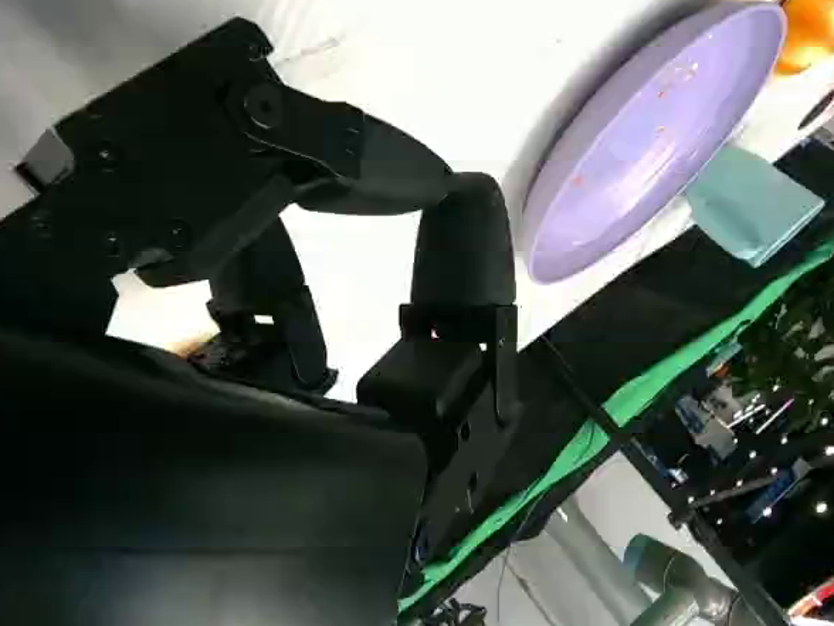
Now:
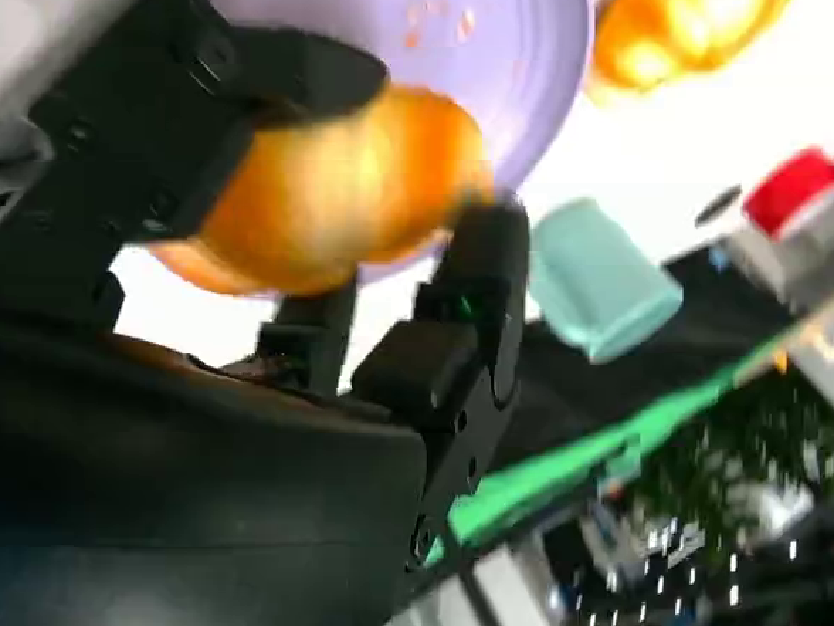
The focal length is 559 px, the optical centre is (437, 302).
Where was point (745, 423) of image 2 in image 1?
[822, 285]
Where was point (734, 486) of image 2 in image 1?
[820, 347]
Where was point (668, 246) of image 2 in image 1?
[776, 152]
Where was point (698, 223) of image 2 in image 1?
[802, 126]
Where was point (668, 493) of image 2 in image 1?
[754, 365]
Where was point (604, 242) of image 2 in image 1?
[754, 175]
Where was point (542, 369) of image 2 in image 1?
[658, 276]
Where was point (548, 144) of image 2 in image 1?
[732, 125]
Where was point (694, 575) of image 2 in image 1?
[789, 438]
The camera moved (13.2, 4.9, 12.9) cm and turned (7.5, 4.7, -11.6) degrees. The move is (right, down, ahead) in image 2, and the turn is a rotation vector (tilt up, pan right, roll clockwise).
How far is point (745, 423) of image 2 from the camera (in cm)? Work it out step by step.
Same point in image 1: (822, 285)
Lens distortion: small
With the camera's turn undone = (822, 285) rotated by (-7.5, -4.7, 11.6) degrees = (751, 428)
Disparity in x = 751 - 745 = 6 px, too small to triangulate
Estimated depth ≈ 367.3 cm
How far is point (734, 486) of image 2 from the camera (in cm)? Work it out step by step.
Same point in image 1: (820, 347)
Lens distortion: small
With the camera's turn undone = (820, 347) rotated by (-7.5, -4.7, 11.6) degrees = (742, 488)
Disparity in x = 742 - 734 = 8 px, too small to triangulate
Estimated depth ≈ 366.0 cm
